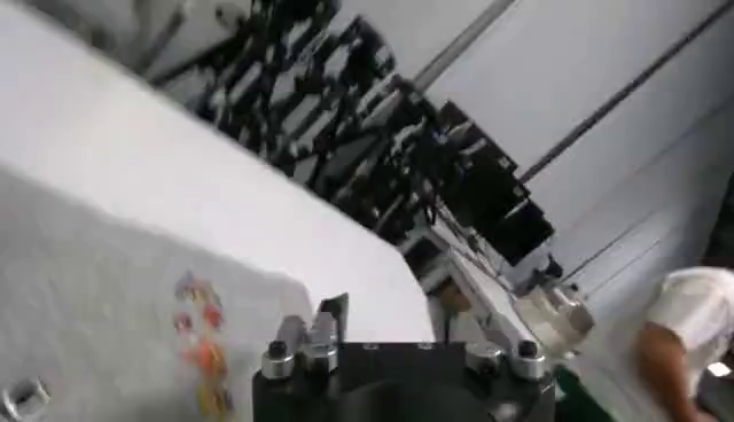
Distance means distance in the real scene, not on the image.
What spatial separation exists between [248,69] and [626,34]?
2.286m

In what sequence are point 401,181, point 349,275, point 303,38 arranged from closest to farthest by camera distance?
point 349,275
point 303,38
point 401,181

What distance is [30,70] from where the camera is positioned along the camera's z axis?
0.289 m

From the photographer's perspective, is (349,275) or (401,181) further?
(401,181)

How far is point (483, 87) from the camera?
78.72 inches

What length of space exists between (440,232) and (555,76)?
128.8cm

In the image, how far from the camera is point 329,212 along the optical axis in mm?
602

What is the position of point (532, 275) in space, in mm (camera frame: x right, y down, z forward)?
(1584, 576, 3635)

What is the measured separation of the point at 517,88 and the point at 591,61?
517mm

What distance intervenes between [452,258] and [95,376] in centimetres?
132.4

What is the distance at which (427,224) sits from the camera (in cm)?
144.8

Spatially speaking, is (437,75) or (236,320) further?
(437,75)

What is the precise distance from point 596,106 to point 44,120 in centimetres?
292.5

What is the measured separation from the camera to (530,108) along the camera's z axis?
2.257 m

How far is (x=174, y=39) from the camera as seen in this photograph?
3.643ft

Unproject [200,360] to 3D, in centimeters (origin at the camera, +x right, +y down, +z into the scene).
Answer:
(-10.0, 8.6, 22.5)

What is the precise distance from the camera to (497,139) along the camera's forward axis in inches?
90.98

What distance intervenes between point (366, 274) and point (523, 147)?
7.397ft

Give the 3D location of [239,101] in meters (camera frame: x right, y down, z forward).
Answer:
(-0.301, -0.267, 0.879)

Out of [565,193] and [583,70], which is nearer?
[583,70]

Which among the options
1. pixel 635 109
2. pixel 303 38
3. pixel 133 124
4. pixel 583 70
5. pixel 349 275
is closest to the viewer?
pixel 133 124

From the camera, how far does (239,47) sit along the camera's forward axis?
3.387 feet

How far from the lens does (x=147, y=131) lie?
35.6 centimetres
